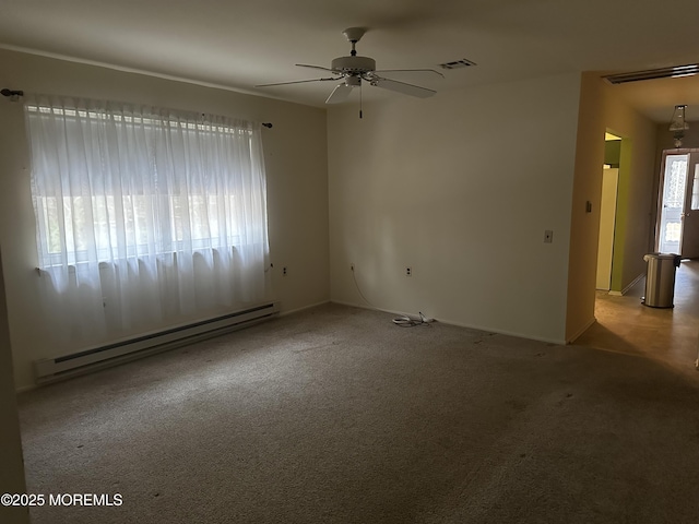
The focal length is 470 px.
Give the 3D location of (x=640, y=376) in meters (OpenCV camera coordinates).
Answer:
(2.28, 0.89, 3.69)

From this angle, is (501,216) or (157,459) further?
(501,216)

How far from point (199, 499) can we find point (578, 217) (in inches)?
151

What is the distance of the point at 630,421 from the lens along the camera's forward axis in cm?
297

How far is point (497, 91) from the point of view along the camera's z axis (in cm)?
453

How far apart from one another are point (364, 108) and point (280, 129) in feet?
3.34

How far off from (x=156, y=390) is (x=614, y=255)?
19.4 feet

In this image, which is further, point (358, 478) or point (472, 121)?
point (472, 121)

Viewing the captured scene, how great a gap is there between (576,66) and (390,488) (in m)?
3.57

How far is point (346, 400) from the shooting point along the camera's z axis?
3.32 meters

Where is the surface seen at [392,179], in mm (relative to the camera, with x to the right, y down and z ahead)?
(495, -946, 5406)

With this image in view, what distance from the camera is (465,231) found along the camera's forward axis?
4.91 metres

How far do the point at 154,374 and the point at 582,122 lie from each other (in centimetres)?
428

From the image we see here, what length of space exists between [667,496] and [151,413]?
118 inches

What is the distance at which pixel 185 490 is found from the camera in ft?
7.66

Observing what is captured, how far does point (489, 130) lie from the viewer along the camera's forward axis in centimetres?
462

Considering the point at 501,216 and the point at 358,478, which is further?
the point at 501,216

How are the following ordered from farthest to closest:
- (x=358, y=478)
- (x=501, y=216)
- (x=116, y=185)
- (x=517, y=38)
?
(x=501, y=216) → (x=116, y=185) → (x=517, y=38) → (x=358, y=478)

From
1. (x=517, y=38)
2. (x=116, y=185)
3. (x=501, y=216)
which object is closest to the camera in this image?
(x=517, y=38)

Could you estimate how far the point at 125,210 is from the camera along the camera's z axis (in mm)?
3938

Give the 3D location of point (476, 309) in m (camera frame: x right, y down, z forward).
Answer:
(1.34, 0.50, 4.95)

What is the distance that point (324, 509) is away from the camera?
2195 millimetres

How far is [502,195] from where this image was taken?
4.61 metres
